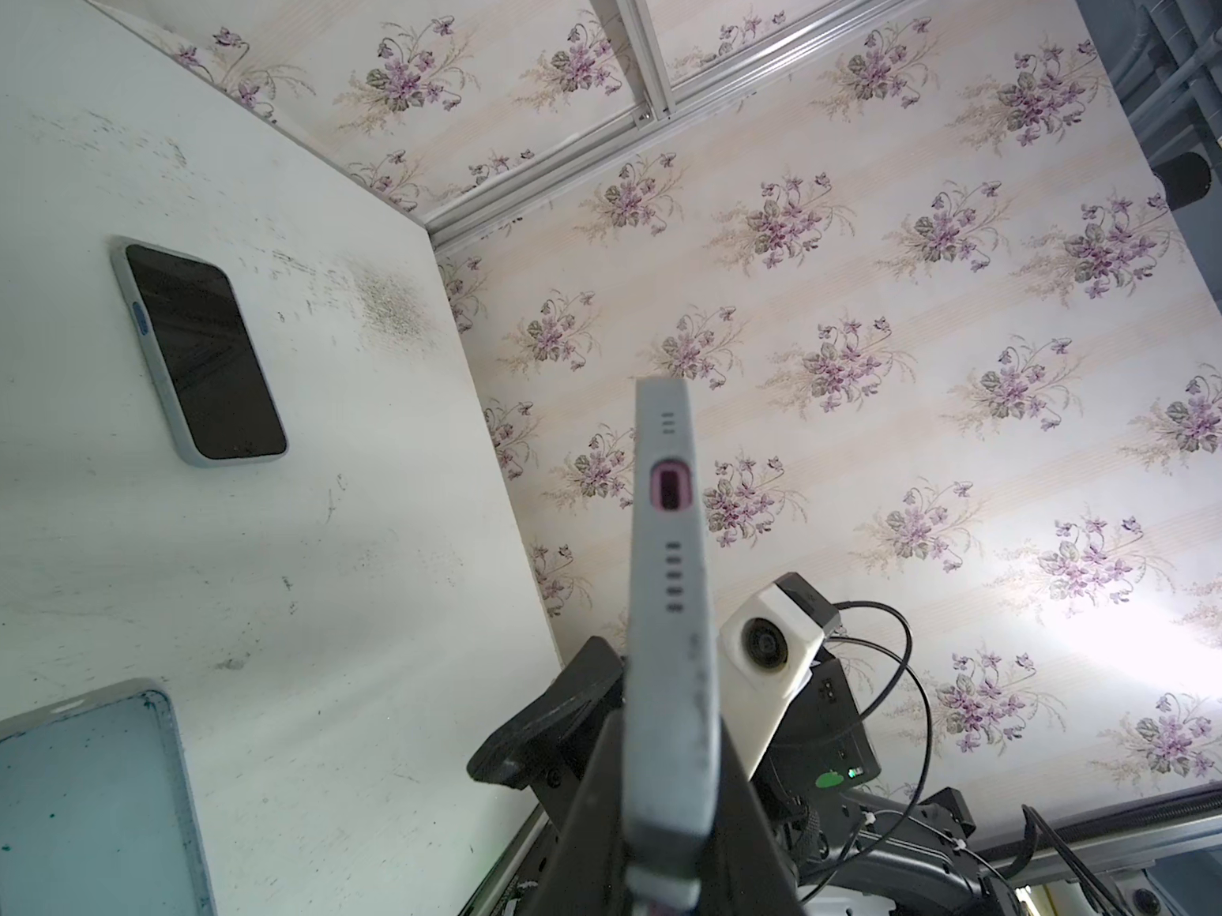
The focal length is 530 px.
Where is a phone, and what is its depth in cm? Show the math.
Pixel: (179, 292)
Edges: (162, 249), (238, 461)
Size in pixels = sqrt((238 - 162)**2 + (461 - 249)**2) = 225 px
Actual size ~ 15.0 cm
Depth = focal length * actual size / size in pixels = 530 * 15.0 / 225 = 35.3 cm
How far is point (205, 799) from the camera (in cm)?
29.5
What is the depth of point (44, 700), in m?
0.250
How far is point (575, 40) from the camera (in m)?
0.649
